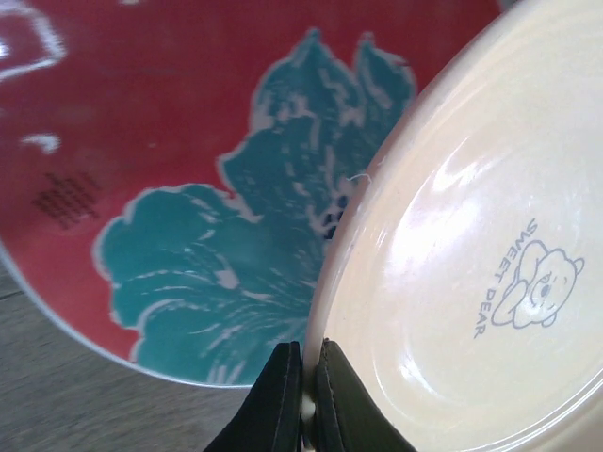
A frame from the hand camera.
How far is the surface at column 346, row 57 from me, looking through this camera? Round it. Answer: 15cm
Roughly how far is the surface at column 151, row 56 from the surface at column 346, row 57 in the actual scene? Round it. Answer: 8cm
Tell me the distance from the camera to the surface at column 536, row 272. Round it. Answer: 13cm
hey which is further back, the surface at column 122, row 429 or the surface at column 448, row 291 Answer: the surface at column 122, row 429
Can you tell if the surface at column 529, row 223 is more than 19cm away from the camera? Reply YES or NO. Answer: NO
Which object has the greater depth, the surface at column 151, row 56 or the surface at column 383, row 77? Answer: the surface at column 383, row 77
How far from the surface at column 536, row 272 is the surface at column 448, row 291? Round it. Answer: 4cm
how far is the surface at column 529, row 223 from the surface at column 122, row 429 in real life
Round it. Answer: 21cm
